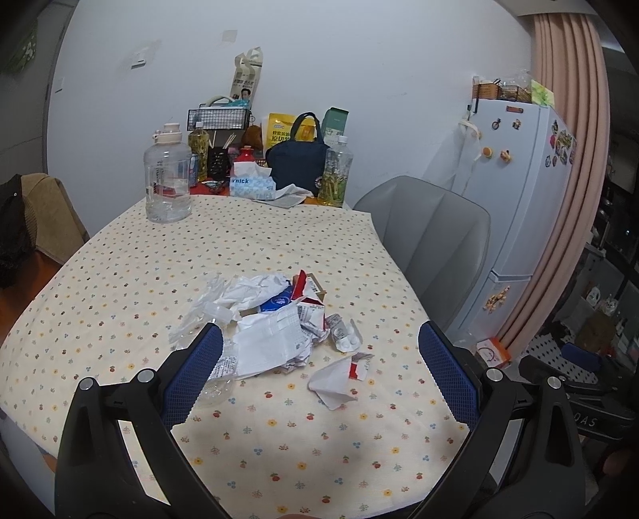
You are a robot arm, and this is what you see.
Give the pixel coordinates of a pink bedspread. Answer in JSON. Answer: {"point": null}
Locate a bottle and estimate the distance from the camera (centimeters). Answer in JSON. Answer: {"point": [335, 171], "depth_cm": 73.1}
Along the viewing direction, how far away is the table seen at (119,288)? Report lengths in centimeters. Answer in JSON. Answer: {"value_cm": 28.1}
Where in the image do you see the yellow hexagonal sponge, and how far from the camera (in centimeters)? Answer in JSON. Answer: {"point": null, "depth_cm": null}
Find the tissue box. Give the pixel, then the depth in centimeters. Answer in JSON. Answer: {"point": [252, 187], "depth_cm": 67.7}
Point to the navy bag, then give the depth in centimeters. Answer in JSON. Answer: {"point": [295, 159], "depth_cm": 77.1}
